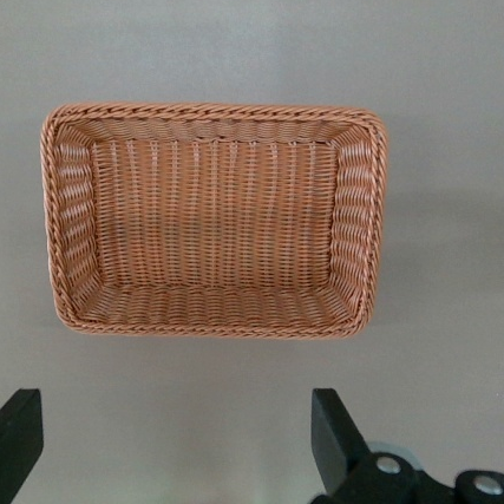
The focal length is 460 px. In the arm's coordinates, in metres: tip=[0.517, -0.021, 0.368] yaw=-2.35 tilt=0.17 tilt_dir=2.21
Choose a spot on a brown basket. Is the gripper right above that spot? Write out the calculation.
Brown basket: at (61, 221)
Going straight down, the gripper lands at: (205, 197)
Error right in the image ≈ -0.149 m
Error up in the image ≈ -0.013 m
Image right, in the arm's axes = (cos(yaw), sin(yaw)) = (cos(-2.35), sin(-2.35)) = (-0.703, -0.711)
Image up, in the arm's axes = (-sin(yaw), cos(yaw)) = (0.711, -0.703)
Move = error right · image right + error up · image up = -0.149 · (-0.703, -0.711) + (-0.013) · (0.711, -0.703) = (0.096, 0.115) m
Target = tip + move = (0.517, -0.021) + (0.096, 0.115) = (0.613, 0.094) m
Length of the move = √(0.096² + 0.115²) = 0.150 m
Lined up (within 0.02 m)? 0.150 ≥ 0.02, so no
